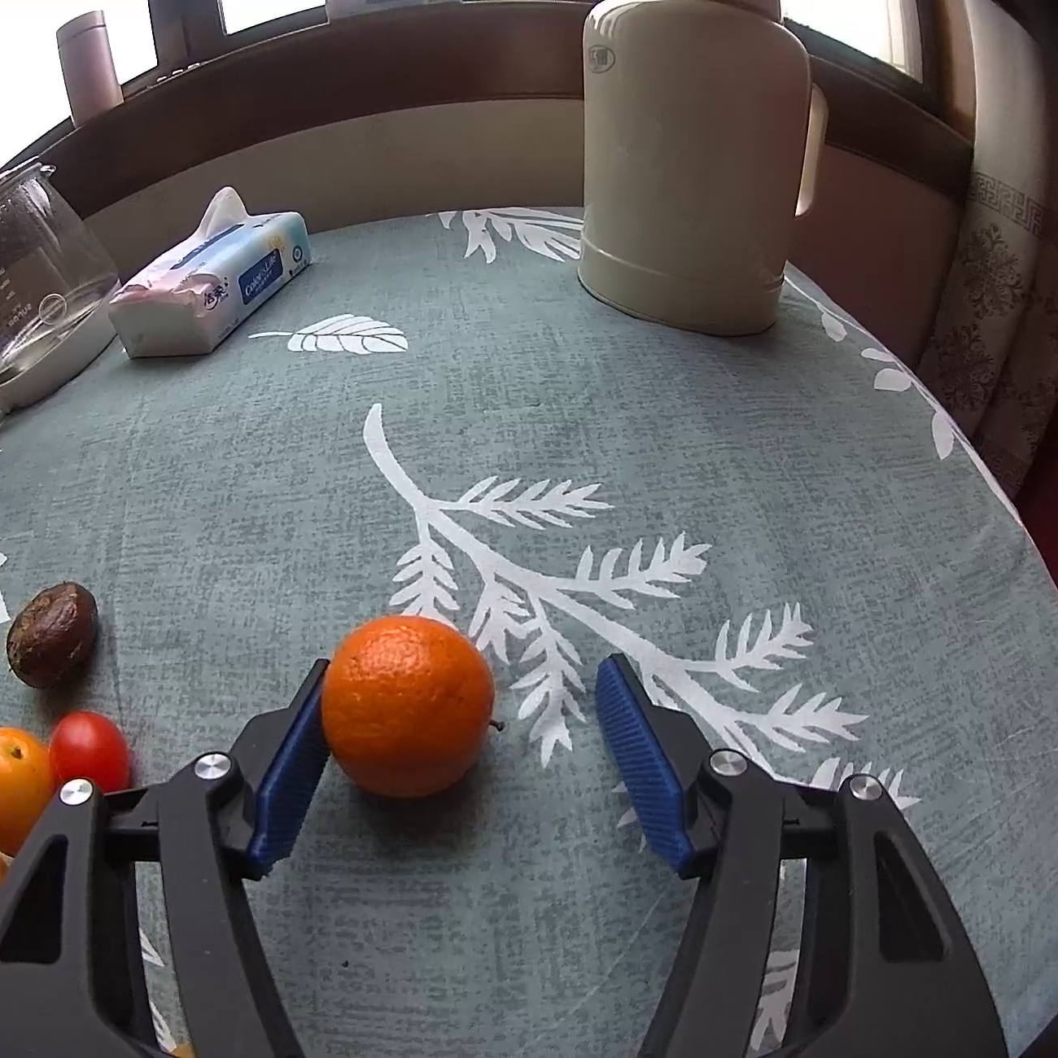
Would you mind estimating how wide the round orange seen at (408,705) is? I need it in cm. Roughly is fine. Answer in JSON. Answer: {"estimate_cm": 3}
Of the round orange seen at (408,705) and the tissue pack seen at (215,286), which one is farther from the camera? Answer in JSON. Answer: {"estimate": "tissue pack"}
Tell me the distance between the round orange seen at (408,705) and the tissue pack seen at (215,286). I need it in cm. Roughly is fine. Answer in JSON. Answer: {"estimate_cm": 27}
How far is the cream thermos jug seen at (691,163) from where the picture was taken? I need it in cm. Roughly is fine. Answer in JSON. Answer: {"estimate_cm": 17}
